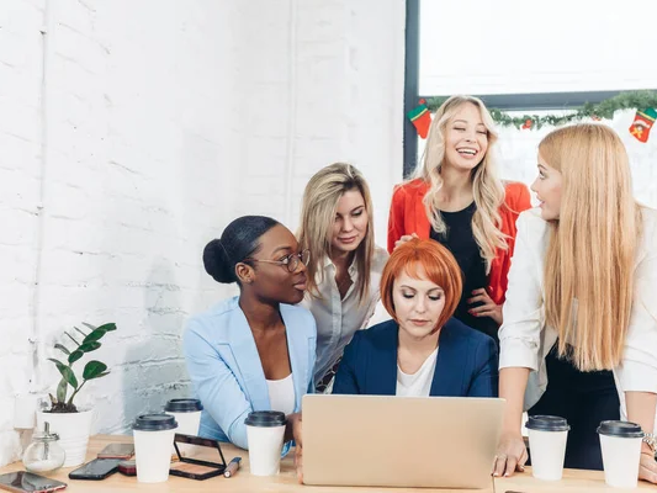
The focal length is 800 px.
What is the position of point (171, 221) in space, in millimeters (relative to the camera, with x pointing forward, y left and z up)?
(2463, 481, 78)

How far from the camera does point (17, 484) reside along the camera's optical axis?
1481 mm

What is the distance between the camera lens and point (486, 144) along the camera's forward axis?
247cm

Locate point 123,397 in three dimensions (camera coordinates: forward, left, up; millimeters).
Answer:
(2218, 566, -418)

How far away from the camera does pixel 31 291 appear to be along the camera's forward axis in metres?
1.78

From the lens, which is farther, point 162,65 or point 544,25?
point 544,25

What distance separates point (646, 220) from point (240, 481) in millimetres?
1060

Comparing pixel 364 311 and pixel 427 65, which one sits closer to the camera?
pixel 364 311

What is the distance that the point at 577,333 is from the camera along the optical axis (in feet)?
5.90

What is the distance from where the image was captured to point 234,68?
9.59 feet

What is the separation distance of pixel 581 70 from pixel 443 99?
1.91ft

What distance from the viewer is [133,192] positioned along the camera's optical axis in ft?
7.31

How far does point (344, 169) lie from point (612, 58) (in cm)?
151

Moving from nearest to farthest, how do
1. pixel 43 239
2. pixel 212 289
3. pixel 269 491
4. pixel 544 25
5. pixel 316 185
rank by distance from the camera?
pixel 269 491
pixel 43 239
pixel 316 185
pixel 212 289
pixel 544 25

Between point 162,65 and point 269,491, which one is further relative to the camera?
point 162,65

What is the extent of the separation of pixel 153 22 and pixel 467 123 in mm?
986

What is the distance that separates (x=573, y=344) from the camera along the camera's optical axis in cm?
183

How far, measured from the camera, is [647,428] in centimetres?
172

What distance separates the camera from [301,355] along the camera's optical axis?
2118mm

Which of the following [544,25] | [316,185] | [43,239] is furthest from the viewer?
[544,25]

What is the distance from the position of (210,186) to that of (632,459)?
1685 mm

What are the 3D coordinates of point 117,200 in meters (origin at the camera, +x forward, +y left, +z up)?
(2.14, 0.56, 0.12)

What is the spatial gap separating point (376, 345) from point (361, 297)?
1.29 feet
